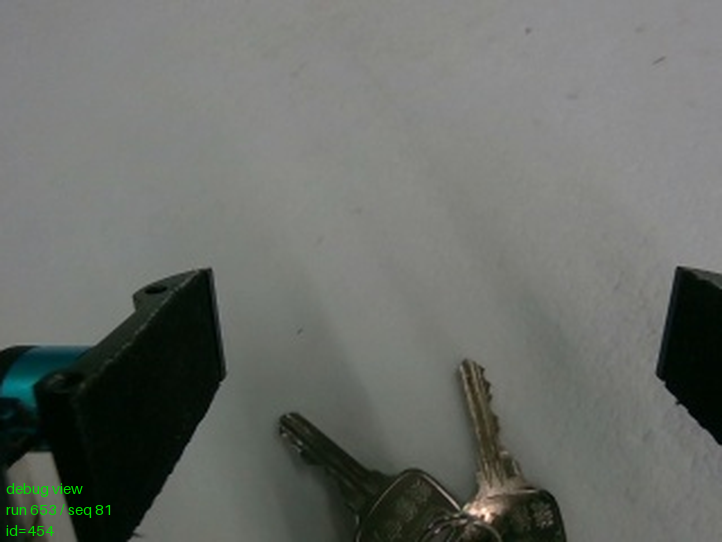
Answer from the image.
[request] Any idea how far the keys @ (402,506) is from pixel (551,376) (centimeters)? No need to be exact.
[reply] Looks like 5 centimeters.
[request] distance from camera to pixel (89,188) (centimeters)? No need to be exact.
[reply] I'd estimate 17 centimeters.
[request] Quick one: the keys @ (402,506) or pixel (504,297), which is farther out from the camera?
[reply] That would be pixel (504,297).
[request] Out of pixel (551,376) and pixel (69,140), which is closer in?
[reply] pixel (551,376)
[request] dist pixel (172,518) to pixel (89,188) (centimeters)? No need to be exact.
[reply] I get 11 centimeters.
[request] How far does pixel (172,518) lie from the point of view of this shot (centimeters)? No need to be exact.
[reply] 12 centimeters, roughly.
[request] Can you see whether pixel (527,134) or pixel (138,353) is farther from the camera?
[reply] Pixel (527,134) sits farther back.
